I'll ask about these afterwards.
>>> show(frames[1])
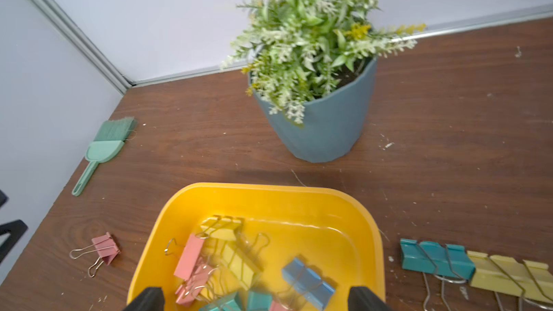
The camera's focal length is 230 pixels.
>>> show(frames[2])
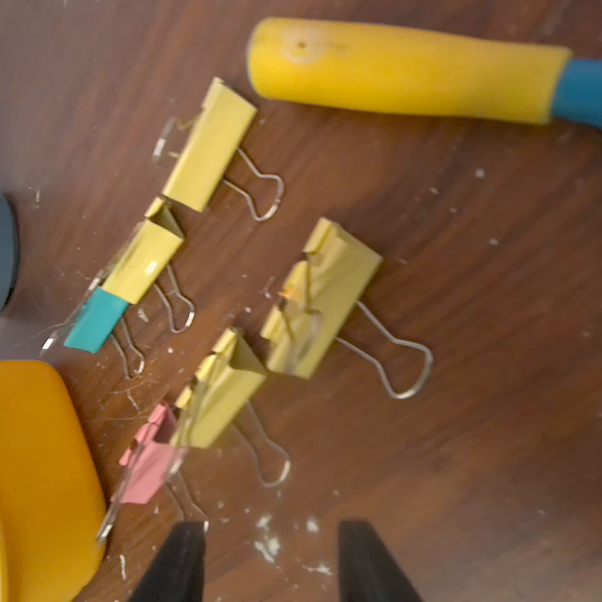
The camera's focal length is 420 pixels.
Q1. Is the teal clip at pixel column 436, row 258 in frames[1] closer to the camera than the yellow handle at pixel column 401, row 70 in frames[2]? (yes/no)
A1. No

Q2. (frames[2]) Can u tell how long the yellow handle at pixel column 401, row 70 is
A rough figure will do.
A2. 10cm

